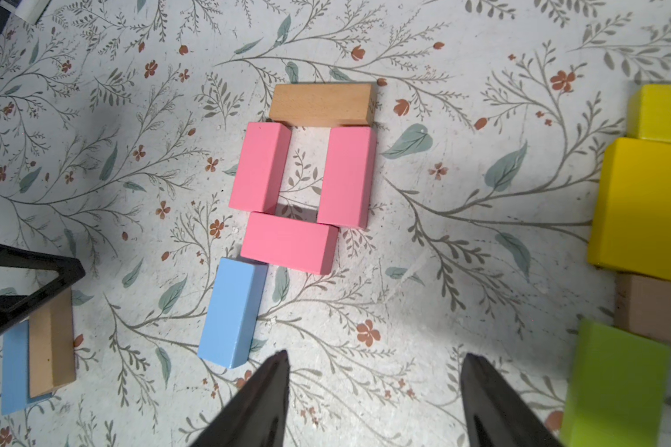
Query: Any idea how wide the blue brick near (234, 313) is in millimeters?
Result: Around 32 mm, I'd say.
Query: Taking depth into account, what's the distance between the blue brick near (234, 313) and the lime brick near (616, 395) in millimeters?
Result: Just about 206 mm.
Query: Estimate the pink brick near (260, 166)'s real width, not how big it looks in the image. Give it in millimeters.
Result: Probably around 32 mm.
Query: Of the pink brick near (260, 166) and the yellow brick near (638, 206), which has the smaller depth?
Result: I'd say the yellow brick.
Query: Between the tan brick near (321, 104) and the pink brick near (260, 166), what's the distance in millimeters?
Result: Approximately 59 mm.
